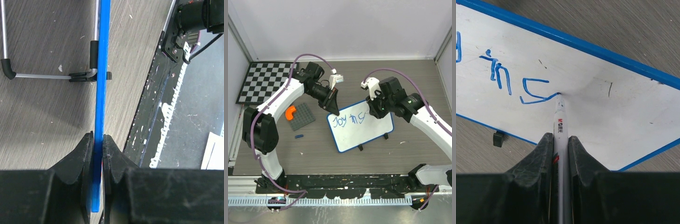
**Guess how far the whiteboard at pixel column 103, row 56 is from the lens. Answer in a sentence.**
As far as I can tell, the whiteboard at pixel column 103, row 56 is 12.1 centimeters from the camera.

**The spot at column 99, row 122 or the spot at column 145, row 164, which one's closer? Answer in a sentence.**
Of the spot at column 145, row 164 and the spot at column 99, row 122, the shallower in depth is the spot at column 99, row 122.

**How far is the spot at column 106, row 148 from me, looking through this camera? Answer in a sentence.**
The distance between the lens and the spot at column 106, row 148 is 11.0 centimeters.

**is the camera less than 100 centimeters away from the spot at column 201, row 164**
yes

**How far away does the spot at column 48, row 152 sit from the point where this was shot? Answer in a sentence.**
The distance between the camera and the spot at column 48, row 152 comes out to 30.5 centimeters.

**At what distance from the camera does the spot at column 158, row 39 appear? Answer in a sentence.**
From where the picture was taken, the spot at column 158, row 39 is about 45.7 centimeters away.

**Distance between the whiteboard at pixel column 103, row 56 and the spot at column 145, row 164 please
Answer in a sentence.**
The whiteboard at pixel column 103, row 56 and the spot at column 145, row 164 are 38.8 centimeters apart.

